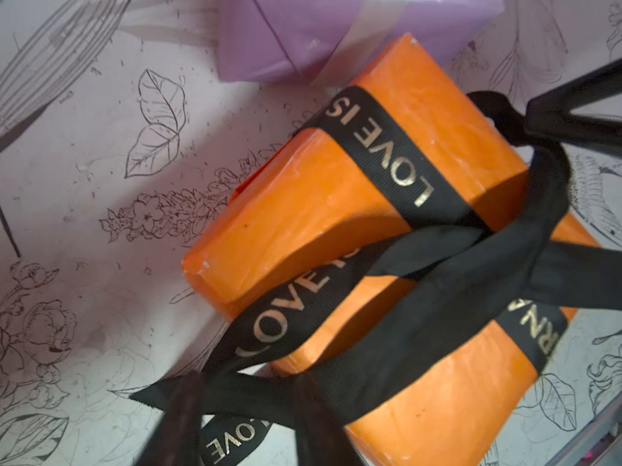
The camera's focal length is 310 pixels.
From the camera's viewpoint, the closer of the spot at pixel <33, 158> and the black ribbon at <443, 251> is the black ribbon at <443, 251>.
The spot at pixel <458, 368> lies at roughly 131 mm from the camera.
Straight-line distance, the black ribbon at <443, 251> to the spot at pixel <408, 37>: 86 mm.
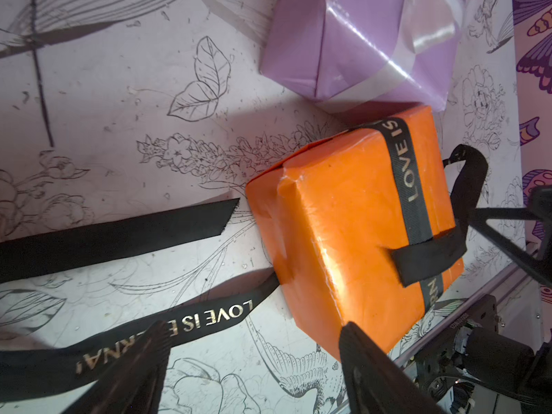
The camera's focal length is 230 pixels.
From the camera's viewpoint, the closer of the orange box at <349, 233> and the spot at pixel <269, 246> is the orange box at <349, 233>.
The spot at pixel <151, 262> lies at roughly 159 mm from the camera.
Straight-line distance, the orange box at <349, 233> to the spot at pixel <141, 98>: 160 mm.
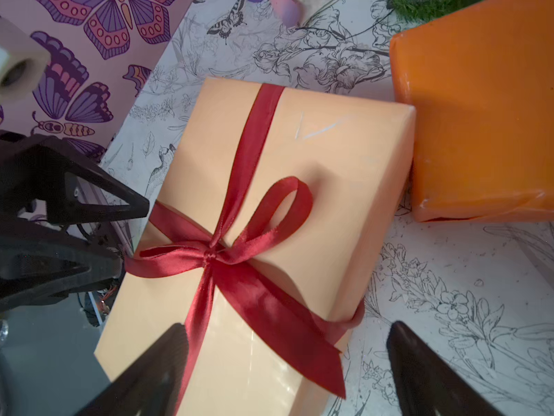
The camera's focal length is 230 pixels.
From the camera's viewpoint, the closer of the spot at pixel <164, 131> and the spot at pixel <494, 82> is the spot at pixel <494, 82>.
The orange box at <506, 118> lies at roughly 138 mm from the camera.
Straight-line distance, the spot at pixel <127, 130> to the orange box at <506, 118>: 587 mm.
